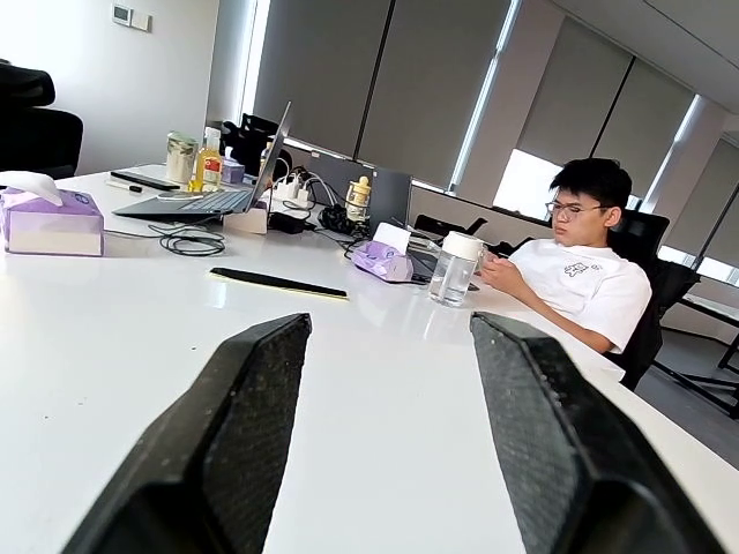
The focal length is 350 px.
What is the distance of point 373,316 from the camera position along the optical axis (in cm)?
57.2

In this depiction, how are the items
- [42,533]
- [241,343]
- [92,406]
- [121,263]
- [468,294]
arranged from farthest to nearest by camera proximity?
[468,294] > [121,263] > [92,406] > [42,533] > [241,343]

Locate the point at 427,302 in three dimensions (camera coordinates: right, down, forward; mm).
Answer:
(98, 7, 733)

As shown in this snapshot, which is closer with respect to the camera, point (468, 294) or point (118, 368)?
point (118, 368)

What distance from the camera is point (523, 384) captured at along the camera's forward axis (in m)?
0.069

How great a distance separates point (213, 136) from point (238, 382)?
1.112m

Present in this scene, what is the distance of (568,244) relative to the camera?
1.059 meters

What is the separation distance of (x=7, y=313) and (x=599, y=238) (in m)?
1.225

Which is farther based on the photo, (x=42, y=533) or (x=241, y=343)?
(x=42, y=533)

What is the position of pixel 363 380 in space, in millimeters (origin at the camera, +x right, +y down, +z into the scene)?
(-20, 89, 387)

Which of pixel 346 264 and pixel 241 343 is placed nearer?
pixel 241 343

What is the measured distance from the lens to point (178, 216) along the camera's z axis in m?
0.707

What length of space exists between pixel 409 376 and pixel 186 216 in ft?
1.924

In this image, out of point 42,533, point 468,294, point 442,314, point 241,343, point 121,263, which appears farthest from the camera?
point 468,294

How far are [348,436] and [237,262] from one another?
16.96 inches

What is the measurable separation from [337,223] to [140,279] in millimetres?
697

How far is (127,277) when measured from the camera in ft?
1.477

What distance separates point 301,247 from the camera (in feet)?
2.765

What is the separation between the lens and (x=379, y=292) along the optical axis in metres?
0.702

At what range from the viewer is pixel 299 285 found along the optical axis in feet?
1.962

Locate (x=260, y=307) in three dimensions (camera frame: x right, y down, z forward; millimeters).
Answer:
(-167, 11, 481)

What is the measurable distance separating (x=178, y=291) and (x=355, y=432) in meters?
0.312

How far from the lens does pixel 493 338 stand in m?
0.087
